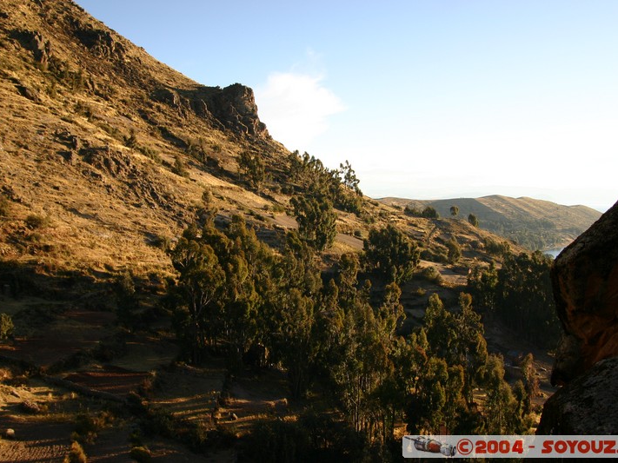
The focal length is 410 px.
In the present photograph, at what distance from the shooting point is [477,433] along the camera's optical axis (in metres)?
30.9

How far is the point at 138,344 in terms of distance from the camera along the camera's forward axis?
39.8 meters

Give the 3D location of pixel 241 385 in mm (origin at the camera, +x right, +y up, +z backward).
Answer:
(-6497, -14805, -39204)

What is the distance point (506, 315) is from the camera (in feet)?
230

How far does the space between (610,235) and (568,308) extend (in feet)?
8.23

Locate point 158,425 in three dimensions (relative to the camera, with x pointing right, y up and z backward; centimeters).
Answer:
(-1056, -1364, -2885)

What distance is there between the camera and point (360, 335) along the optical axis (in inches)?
1432

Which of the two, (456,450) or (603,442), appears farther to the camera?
(456,450)

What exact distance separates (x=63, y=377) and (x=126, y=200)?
4367 cm

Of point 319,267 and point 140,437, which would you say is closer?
point 140,437

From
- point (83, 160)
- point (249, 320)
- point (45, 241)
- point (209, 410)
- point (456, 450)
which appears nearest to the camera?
point (456, 450)

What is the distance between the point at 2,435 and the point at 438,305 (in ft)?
147

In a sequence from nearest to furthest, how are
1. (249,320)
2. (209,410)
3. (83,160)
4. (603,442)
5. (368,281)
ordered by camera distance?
(603,442)
(209,410)
(249,320)
(368,281)
(83,160)

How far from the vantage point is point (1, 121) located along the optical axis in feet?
222

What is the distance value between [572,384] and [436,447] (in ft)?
60.5

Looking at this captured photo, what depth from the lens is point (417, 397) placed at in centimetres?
3219

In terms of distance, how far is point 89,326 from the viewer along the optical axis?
130 ft

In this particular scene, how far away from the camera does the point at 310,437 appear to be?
30.8 metres

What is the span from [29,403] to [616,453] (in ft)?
105

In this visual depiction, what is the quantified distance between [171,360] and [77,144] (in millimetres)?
51630

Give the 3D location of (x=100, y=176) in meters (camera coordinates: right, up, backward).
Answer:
(-35.60, 9.34, -70.39)

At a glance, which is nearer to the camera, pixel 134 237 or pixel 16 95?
pixel 134 237

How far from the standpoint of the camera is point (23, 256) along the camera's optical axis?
45.4 m
